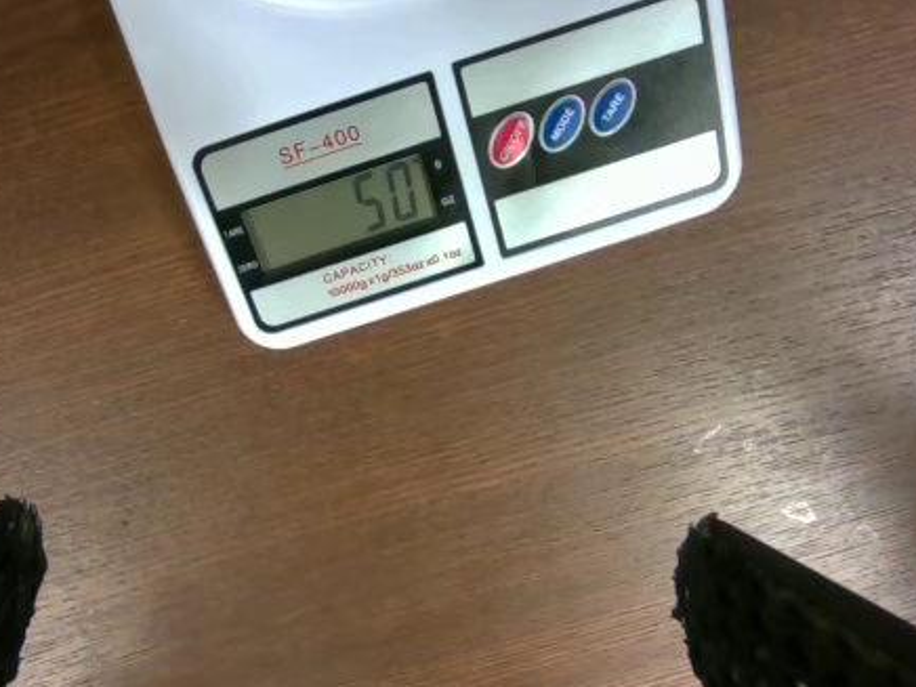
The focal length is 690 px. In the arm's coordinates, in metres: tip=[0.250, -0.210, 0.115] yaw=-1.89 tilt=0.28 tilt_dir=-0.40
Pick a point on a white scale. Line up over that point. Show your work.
White scale: pixel (444, 99)
Going straight down, the gripper lands at: (361, 345)
Gap right in the picture ≈ 0.021 m
Gap up in the picture ≈ 0.073 m
Picture right, in the arm's axes = (cos(yaw), sin(yaw)) = (cos(-1.89), sin(-1.89)) = (-0.314, -0.949)
Picture up, in the arm's axes = (-sin(yaw), cos(yaw)) = (0.949, -0.314)
Move = gap right · picture right + gap up · picture up = 0.021 · (-0.314, -0.949) + 0.073 · (0.949, -0.314) = (0.063, -0.043) m
New position = tip + move = (0.250, -0.210) + (0.063, -0.043) = (0.313, -0.253) m
Distance to move = √(0.063² + (-0.043)²) = 0.076 m
Already lined up (within 0.02 m)? 0.076 ≥ 0.02, so no
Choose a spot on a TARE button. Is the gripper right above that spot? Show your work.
TARE button: pixel (561, 127)
Going straight down, the gripper lands at: (361, 345)
Gap right in the picture ≈ 0.054 m
Gap up in the picture ≈ 0.066 m
Picture right, in the arm's axes = (cos(yaw), sin(yaw)) = (cos(-1.89), sin(-1.89)) = (-0.314, -0.949)
Picture up, in the arm's axes = (-sin(yaw), cos(yaw)) = (0.949, -0.314)
Move = gap right · picture right + gap up · picture up = 0.054 · (-0.314, -0.949) + 0.066 · (0.949, -0.314) = (0.046, -0.072) m
New position = tip + move = (0.250, -0.210) + (0.046, -0.072) = (0.296, -0.282) m
Distance to move = √(0.046² + (-0.072)²) = 0.085 m
Lined up (within 0.02 m)? 0.085 ≥ 0.02, so no
